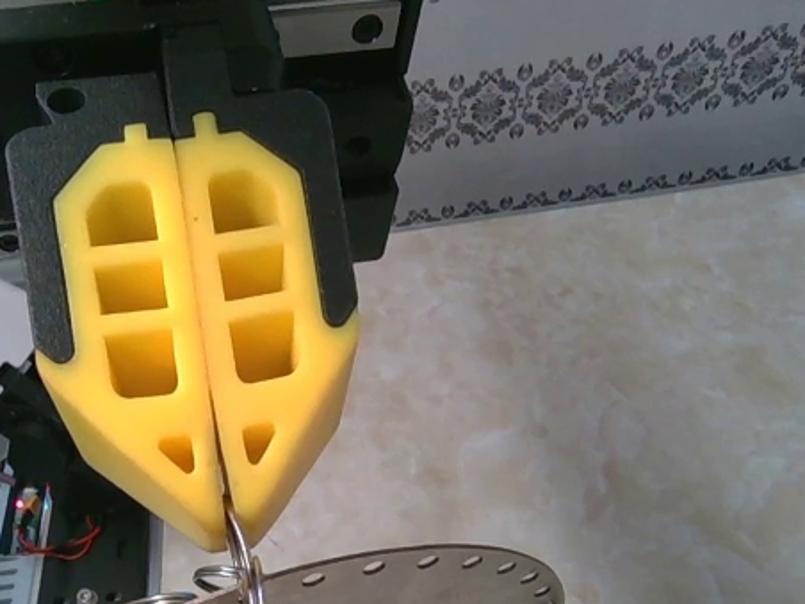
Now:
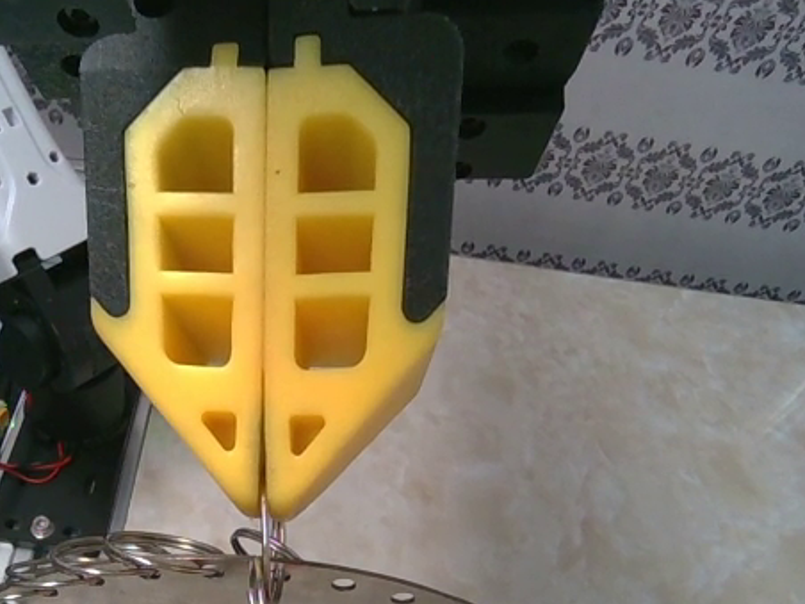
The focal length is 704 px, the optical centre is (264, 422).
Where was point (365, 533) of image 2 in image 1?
[387, 531]
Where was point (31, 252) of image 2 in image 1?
[6, 365]
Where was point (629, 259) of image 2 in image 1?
[616, 175]
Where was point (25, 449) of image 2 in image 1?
[61, 530]
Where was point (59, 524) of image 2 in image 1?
[101, 592]
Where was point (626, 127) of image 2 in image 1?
[567, 52]
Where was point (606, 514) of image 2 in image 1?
[628, 452]
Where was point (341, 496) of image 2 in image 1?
[357, 500]
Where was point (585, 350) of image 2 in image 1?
[580, 287]
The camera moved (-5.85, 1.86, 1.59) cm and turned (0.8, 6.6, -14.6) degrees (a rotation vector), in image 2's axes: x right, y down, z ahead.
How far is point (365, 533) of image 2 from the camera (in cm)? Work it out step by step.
Same point in image 1: (387, 531)
Lens distortion: small
With the camera's turn undone = (387, 531) rotated by (-0.8, -6.6, 14.6) degrees = (274, 557)
Shift in x = 274 - 365 = -91 px
Pixels from centre = 274 - 264 = 10 px
Depth = (focal length · move right - pixels from centre · move ahead) / shift = (704 · (-5.85) - 10 · 1.59) / (-91) = (-4118.4 - 15.9) / (-91) = -4134.3 / (-91) = 45.4 cm
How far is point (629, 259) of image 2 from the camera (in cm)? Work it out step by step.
Same point in image 1: (616, 175)
Lens distortion: small
With the camera's turn undone = (616, 175) rotated by (-0.8, -6.6, 14.6) degrees = (565, 280)
Shift in x = 565 - 629 = -64 px
Pixels from centre = 565 - 264 = 301 px
Depth = (focal length · move right - pixels from centre · move ahead) / shift = (704 · (-5.85) - 301 · 1.59) / (-64) = (-4118.4 - 478.59) / (-64) = -4596.99 / (-64) = 71.8 cm
